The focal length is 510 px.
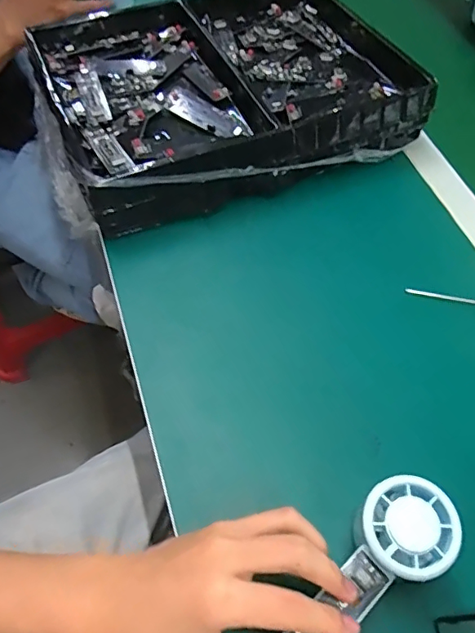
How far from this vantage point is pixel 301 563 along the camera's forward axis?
0.280m

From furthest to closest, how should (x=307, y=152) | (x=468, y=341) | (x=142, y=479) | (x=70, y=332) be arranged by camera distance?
(x=70, y=332), (x=142, y=479), (x=307, y=152), (x=468, y=341)

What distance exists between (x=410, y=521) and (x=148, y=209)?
334mm

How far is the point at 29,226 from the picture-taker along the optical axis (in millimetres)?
768

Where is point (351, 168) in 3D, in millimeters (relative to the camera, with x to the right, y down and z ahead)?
(124, -161, 544)

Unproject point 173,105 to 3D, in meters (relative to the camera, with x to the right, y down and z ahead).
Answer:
(-0.066, -0.217, 0.521)

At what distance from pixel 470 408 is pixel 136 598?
29.1 centimetres

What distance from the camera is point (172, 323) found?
0.443 meters

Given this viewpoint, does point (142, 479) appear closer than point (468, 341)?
No

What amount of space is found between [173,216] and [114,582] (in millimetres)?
315

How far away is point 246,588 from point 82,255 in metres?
0.597

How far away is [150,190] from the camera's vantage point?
45.4 cm

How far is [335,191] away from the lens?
1.701ft

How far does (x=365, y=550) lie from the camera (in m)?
0.314

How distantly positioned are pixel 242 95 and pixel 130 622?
19.07 inches

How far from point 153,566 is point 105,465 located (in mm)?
304

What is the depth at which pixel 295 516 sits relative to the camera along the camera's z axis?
0.312m

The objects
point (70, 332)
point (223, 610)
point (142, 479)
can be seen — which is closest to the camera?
point (223, 610)

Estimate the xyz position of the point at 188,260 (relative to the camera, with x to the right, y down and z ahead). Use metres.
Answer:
(-0.045, -0.052, 0.469)

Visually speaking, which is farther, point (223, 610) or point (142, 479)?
point (142, 479)

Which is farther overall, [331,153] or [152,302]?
[331,153]

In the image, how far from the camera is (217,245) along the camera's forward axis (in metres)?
0.476

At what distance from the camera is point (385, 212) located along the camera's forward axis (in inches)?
20.09
